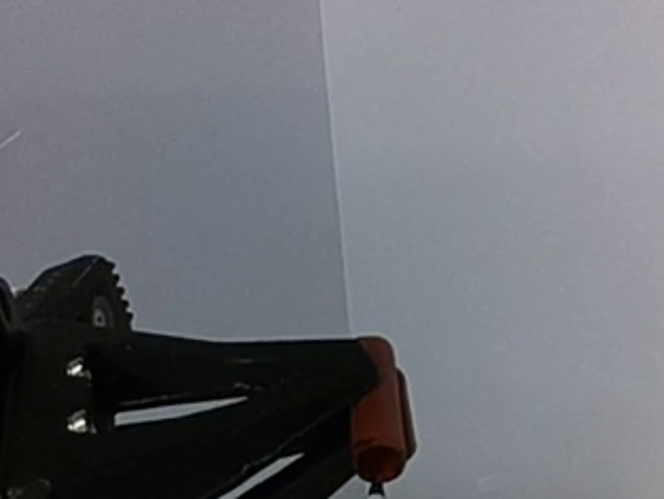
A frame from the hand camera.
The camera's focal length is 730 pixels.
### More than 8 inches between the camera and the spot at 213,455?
No

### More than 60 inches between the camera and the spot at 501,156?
No

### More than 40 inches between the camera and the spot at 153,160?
No

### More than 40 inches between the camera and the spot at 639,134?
No

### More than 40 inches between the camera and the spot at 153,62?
No

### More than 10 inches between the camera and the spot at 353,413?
No

